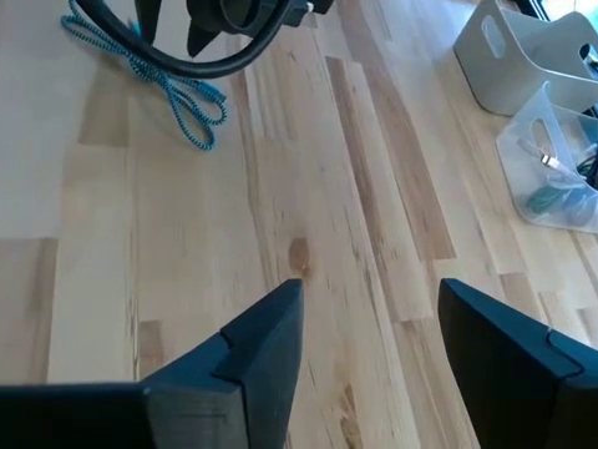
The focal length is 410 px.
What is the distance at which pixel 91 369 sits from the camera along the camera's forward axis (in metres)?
0.235

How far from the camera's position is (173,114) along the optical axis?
0.326 m

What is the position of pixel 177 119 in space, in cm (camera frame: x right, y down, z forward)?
(-9.3, -8.1, 32.2)

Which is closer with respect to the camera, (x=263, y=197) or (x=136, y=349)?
(x=136, y=349)

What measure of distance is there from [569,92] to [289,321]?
512 mm

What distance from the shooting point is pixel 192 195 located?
0.989 feet

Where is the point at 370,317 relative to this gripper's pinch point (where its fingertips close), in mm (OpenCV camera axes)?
(34, 52, 198)

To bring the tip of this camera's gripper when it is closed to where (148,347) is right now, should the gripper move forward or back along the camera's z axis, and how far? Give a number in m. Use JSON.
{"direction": "forward", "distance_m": 0.141}

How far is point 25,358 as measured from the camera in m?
0.228

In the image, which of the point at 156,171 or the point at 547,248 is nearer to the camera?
the point at 156,171

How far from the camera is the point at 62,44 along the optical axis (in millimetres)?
321

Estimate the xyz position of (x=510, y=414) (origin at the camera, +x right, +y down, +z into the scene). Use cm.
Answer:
(3.7, 3.4, 6.8)

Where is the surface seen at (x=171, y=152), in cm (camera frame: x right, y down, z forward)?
(-9.4, -5.3, 31.1)

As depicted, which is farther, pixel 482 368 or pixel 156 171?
pixel 156 171

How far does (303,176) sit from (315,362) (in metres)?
0.150

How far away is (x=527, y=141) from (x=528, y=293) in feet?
0.533

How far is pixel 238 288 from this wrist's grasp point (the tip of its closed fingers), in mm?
187

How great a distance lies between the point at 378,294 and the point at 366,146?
0.147 meters

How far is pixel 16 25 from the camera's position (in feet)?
1.035

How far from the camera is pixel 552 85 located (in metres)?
0.424

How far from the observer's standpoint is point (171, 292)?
267 millimetres

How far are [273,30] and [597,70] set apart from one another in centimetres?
52.1

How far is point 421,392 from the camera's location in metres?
0.292

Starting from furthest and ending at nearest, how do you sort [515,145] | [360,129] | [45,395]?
[515,145] > [360,129] > [45,395]

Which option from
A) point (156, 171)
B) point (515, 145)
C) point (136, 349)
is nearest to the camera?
point (136, 349)

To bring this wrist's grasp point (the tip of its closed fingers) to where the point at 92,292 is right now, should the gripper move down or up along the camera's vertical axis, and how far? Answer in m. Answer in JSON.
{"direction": "down", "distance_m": 0.022}

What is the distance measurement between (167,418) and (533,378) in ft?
0.177
